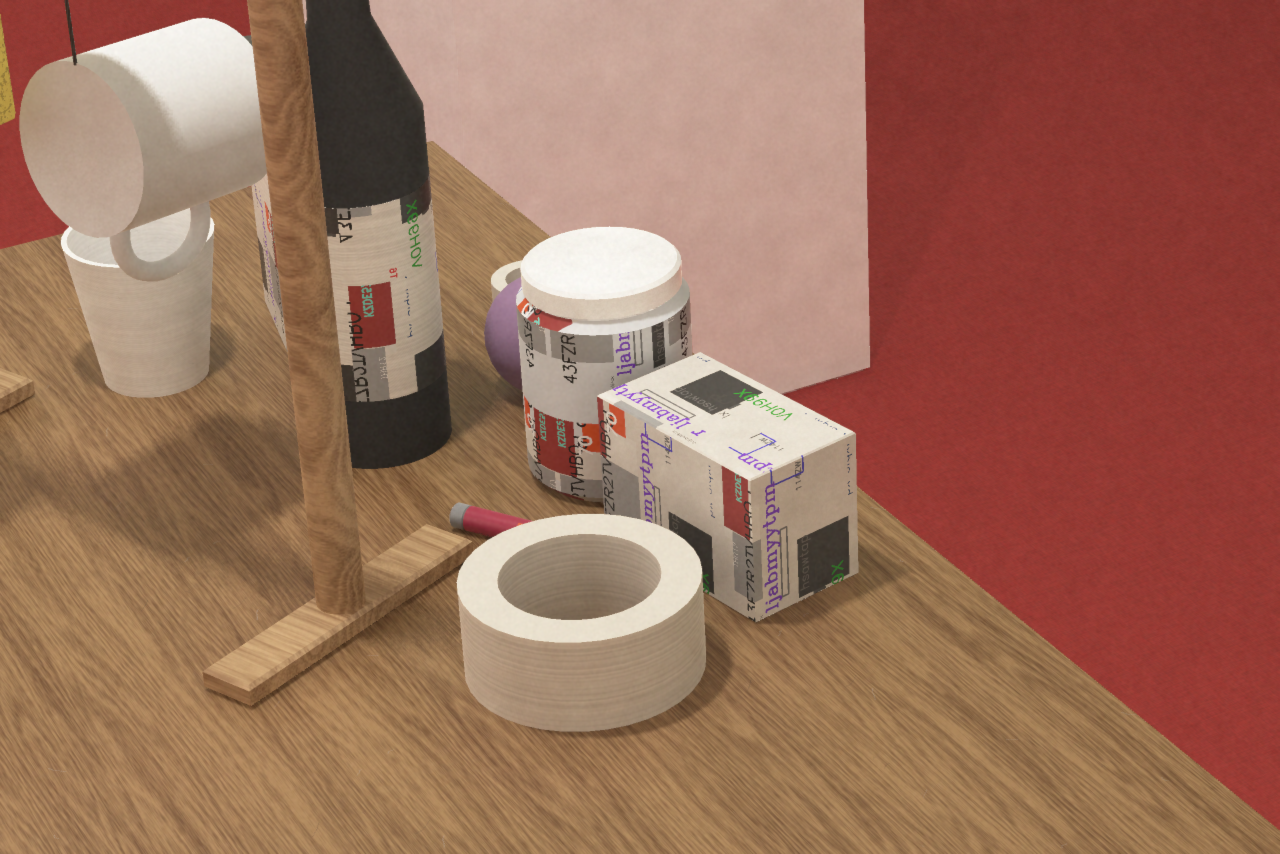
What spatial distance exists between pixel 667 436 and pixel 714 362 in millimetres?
75

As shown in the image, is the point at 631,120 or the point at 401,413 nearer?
the point at 401,413

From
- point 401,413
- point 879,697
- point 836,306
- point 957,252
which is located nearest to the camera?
point 879,697

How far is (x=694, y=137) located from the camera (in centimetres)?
297.0

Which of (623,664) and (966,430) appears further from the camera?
(966,430)

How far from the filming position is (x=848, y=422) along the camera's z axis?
3.09m

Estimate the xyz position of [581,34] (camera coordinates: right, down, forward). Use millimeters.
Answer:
(-52, -347, 2867)

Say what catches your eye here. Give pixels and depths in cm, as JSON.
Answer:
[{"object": "jar", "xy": [592, 340], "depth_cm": 160.0}]

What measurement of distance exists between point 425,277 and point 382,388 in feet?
0.20

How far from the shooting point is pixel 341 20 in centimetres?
159.7

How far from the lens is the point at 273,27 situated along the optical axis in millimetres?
1402

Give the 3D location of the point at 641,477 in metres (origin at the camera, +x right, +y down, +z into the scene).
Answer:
(0.001, 0.025, 1.579)

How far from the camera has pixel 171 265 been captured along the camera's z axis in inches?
62.68

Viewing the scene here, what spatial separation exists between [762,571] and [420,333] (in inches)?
9.76

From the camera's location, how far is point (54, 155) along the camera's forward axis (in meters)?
1.54

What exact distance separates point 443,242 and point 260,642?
1.506 ft

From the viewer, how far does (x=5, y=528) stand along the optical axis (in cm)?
165.8

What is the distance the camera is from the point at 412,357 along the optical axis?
5.483 feet
